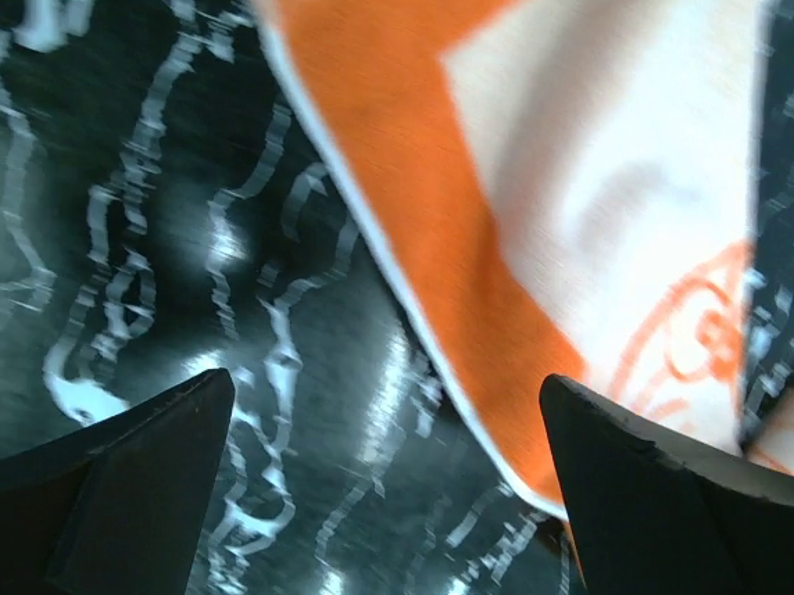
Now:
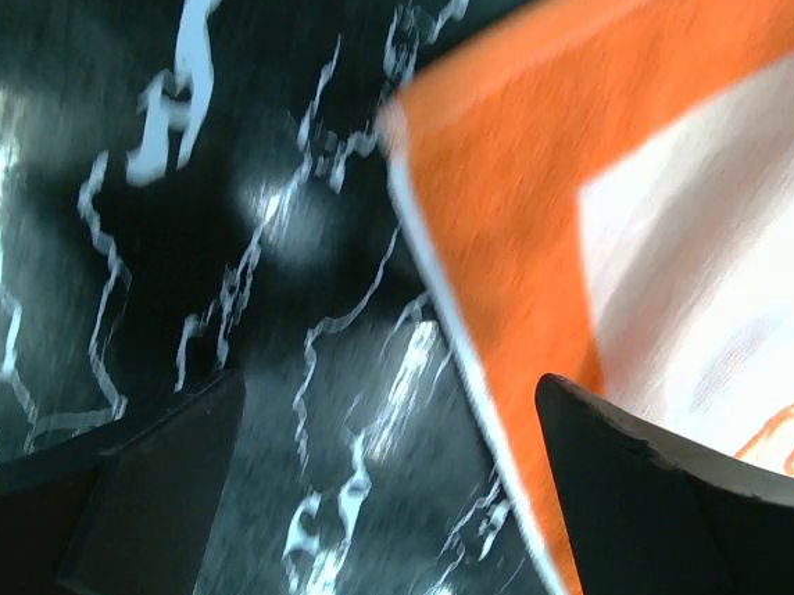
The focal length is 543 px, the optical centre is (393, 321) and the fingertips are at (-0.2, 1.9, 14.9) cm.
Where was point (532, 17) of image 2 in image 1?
out of view
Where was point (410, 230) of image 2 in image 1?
[295, 101]
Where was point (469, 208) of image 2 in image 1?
[347, 79]
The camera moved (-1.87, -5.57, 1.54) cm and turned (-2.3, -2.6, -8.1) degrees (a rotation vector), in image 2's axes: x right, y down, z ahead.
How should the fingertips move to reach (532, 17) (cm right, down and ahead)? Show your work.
Same point in image 1: out of view, so can't triangulate
Estimated depth: about 14.7 cm
Right of the camera = (x - centre x) * depth / focal length = (532 - 393) * 14.7 / 543 = 3.8 cm
Down from the camera = (y - centre y) * depth / focal length = (17 - 321) * 14.7 / 543 = -8.2 cm
Offset = (right, down, depth) - fingertips = (3.8, -8.2, 14.7) - (-0.2, 1.9, 14.9) = (4.0, -10.1, -0.2) cm
Would closing now pinch that exact spot? no
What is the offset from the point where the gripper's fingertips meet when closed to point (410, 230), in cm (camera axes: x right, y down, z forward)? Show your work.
Same point in image 1: (295, 101)
Lens distortion: small
Without the rotation = (295, 101) rotated by (2.3, 2.6, 8.1) degrees = (352, 67)
Disparity in y = 67 - 230 = -163 px
Pixels from centre = 67 - 321 = -254 px
Depth = (focal length * move down - pixels from centre * move ahead) / disparity = (543 * (-5.57) - (-254) * 1.54) / (-163) = (-3024.51 - (-391.16)) / (-163) = -2633.35 / (-163) = 16.2 cm
Right of the camera = (x - centre x) * depth / focal length = (410 - 393) * 16.2 / 543 = 0.5 cm
Down from the camera = (y - centre y) * depth / focal length = (230 - 321) * 16.2 / 543 = -2.7 cm
Offset = (right, down, depth) - fingertips = (0.5, -2.7, 16.2) - (-0.2, 1.9, 14.9) = (0.7, -4.6, 1.3) cm
Would closing now pinch that exact spot? no
